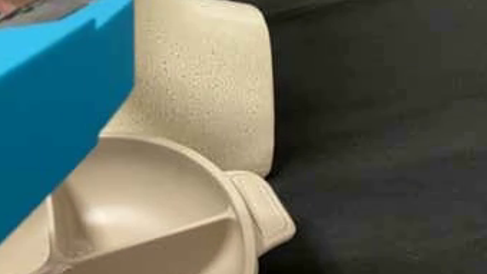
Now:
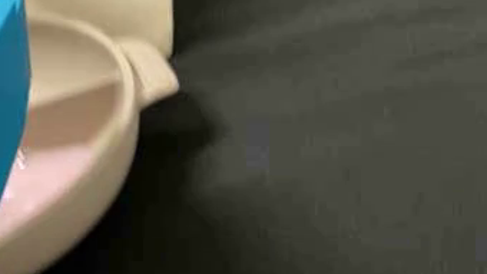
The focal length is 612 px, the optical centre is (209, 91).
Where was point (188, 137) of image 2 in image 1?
out of view
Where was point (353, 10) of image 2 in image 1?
[464, 139]
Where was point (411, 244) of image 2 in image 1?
out of view
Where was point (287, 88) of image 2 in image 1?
[400, 229]
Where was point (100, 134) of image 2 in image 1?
out of view
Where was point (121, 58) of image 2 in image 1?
[234, 194]
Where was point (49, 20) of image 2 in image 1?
[156, 144]
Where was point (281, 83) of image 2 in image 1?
[393, 223]
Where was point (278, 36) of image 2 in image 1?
[384, 163]
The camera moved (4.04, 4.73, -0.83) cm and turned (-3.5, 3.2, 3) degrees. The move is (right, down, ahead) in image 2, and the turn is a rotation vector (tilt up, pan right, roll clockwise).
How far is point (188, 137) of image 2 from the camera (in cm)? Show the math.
Same point in image 1: out of view, so can't triangulate
Depth by eye ~ 31.2 cm
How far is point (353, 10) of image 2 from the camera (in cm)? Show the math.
Same point in image 1: (464, 139)
Lens distortion: small
Without the rotation = (464, 139) rotated by (3.5, -3.2, -3) degrees = (425, 89)
Parallax in y = 89 - 10 = 79 px
Pixels from centre = 89 - 91 = -2 px
Depth = (focal length * move down - pixels from centre * move ahead) / parallax = (612 * 4.73 - (-2) * (-0.83)) / 79 = (2894.76 - 1.66) / 79 = 2893.1 / 79 = 36.6 cm
